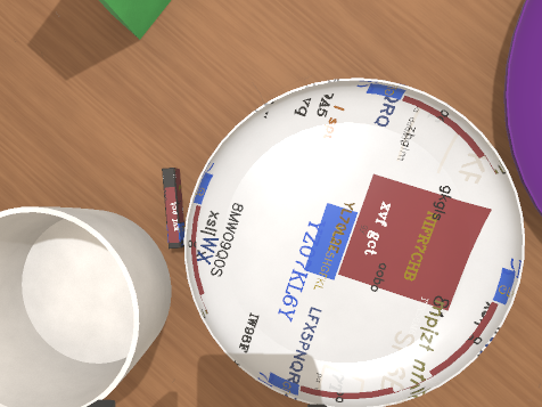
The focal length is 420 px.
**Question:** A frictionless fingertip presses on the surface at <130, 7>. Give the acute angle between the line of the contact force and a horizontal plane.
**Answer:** Around 0°

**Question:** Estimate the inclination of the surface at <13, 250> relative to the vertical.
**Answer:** Around 3°

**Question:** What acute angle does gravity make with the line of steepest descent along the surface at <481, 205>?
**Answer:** Around 64°

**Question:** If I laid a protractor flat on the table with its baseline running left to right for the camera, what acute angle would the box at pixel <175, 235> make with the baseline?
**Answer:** Around 86°

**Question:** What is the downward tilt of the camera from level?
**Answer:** Around 88°

